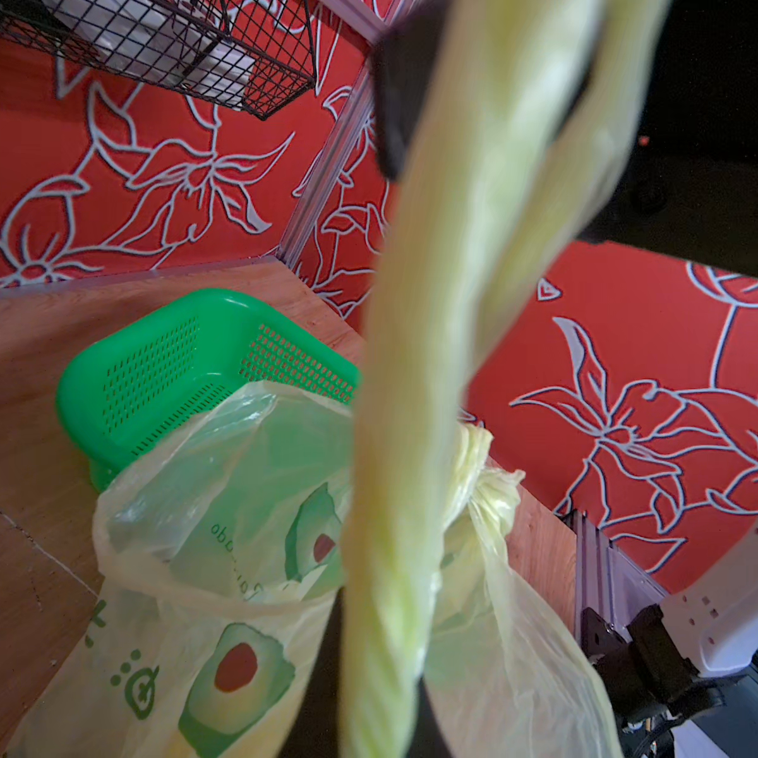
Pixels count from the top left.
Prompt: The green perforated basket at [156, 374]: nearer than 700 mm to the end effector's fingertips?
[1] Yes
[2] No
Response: 1

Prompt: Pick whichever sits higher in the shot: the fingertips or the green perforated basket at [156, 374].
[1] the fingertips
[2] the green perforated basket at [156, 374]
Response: 2

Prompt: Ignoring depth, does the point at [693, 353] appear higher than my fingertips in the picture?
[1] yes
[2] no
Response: 1

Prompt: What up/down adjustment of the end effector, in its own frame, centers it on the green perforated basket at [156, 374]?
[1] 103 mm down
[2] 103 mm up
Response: 1

